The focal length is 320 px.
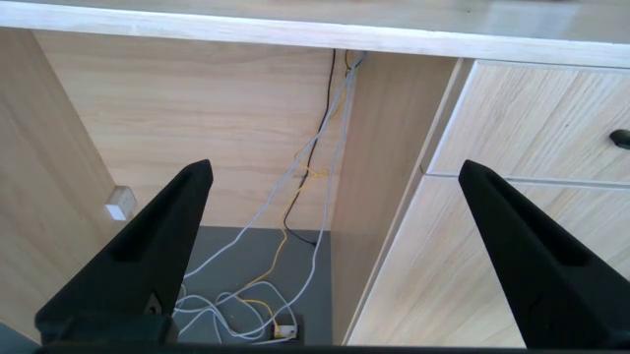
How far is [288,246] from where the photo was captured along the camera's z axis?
3.815 feet

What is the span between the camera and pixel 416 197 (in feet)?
1.270

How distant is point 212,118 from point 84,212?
45.3 cm

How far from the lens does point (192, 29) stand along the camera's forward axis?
0.875 feet

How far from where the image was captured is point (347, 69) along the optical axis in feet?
2.365

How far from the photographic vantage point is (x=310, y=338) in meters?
1.010

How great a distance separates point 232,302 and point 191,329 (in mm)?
141

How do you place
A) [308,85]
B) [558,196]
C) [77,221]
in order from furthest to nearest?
1. [77,221]
2. [308,85]
3. [558,196]

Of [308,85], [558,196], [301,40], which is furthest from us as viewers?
[308,85]

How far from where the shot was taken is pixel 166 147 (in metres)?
0.951

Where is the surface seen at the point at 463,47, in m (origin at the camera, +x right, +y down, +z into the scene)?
(0.123, -0.114, 0.263)

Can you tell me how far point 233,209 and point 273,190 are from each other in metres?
0.186

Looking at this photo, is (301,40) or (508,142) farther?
(508,142)

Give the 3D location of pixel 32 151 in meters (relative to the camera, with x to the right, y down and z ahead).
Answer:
(-0.628, -0.084, 0.742)

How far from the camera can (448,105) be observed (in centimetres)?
30.8

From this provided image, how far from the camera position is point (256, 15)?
263 millimetres

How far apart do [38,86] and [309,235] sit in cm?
86.0

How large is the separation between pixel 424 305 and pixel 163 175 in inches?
33.31

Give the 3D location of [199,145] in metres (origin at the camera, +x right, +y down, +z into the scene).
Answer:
(-0.321, -0.123, 0.937)

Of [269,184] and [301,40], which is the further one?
[269,184]

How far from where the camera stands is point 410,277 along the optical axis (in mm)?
525

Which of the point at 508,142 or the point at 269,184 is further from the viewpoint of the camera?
the point at 269,184

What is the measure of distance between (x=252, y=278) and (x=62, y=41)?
81.2 centimetres
